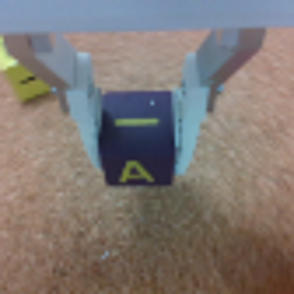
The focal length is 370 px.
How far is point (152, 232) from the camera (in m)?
0.218
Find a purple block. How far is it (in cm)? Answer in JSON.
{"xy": [138, 138], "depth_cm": 17.1}
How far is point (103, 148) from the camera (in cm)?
17.1
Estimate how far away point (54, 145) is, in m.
0.255
